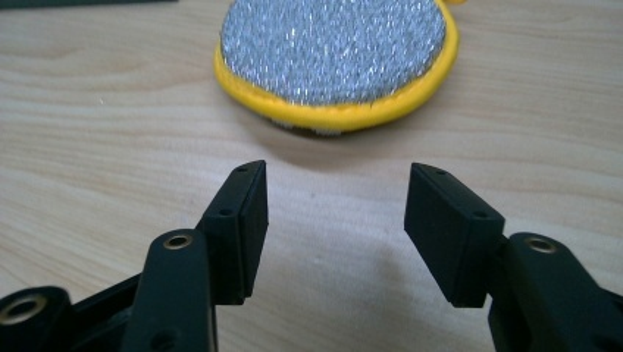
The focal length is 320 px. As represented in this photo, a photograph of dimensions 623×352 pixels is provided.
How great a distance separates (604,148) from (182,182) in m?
0.192

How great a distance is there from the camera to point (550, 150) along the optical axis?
144mm

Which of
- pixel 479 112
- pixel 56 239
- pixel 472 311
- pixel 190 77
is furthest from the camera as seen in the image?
pixel 190 77

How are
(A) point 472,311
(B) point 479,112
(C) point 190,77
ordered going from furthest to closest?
(C) point 190,77
(B) point 479,112
(A) point 472,311

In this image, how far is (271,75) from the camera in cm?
13.7

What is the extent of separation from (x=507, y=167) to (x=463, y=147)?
0.020 meters

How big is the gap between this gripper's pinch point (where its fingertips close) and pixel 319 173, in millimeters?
33

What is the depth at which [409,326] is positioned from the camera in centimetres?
11.1

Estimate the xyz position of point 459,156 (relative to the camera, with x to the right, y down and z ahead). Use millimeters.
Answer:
(67, -9, 145)

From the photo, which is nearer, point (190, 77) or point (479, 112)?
point (479, 112)

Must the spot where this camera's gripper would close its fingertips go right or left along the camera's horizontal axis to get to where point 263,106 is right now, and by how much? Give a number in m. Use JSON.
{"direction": "left", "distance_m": 0.029}

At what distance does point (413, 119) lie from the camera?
15.6 centimetres

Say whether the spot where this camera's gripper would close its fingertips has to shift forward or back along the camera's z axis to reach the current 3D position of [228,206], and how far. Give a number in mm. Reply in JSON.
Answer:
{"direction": "back", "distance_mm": 37}

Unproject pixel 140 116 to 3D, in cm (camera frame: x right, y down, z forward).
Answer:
(-8.9, -3.1, 16.7)

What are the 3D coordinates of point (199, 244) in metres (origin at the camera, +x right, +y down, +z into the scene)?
(-0.024, 0.015, 0.067)

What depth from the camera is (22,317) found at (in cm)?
5.2

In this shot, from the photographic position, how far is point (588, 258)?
0.394 feet

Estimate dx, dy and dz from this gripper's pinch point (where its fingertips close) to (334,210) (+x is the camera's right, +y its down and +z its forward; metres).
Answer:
(0.001, 0.008, 0.022)

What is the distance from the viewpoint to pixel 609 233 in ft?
0.408

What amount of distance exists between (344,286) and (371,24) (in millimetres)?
114

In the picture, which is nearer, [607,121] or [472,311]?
[472,311]

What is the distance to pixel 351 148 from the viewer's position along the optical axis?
0.150m

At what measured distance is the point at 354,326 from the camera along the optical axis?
112 mm

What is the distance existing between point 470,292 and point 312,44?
0.371 ft

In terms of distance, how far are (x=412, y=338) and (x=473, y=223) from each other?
0.060 metres

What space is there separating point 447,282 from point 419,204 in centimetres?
2.3
